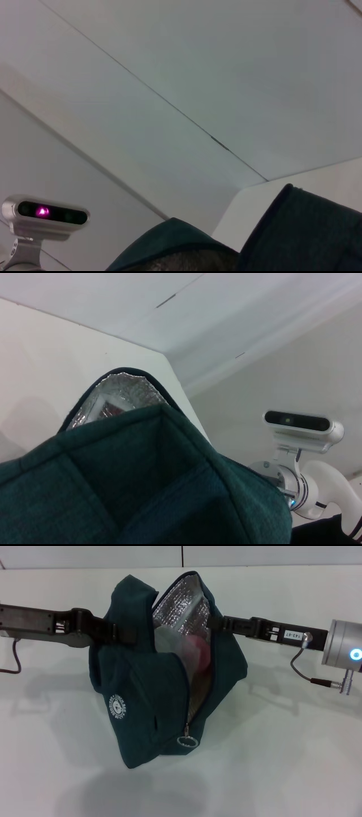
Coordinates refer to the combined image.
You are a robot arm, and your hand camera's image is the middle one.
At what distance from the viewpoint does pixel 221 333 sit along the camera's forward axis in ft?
3.115

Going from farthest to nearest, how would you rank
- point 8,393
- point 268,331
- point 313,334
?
point 313,334, point 268,331, point 8,393

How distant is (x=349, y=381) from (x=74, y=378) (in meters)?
1.192

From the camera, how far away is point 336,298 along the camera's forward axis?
43.88 inches

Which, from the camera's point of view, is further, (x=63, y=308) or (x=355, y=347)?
(x=355, y=347)

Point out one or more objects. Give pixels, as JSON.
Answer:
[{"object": "bag", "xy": [141, 481]}]

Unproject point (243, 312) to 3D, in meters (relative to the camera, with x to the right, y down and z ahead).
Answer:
(0.168, -0.247, 0.872)

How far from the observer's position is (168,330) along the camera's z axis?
0.778 meters

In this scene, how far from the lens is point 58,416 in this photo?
42.6 cm

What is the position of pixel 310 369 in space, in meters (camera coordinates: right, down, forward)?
(0.531, -0.164, 1.387)

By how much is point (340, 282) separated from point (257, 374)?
526 millimetres

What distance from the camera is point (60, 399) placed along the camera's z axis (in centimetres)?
44.5

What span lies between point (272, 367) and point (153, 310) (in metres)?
0.892

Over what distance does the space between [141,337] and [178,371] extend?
0.381m

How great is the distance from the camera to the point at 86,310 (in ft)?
1.795

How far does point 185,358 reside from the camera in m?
1.022

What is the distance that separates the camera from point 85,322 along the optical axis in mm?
579

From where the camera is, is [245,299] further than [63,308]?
Yes
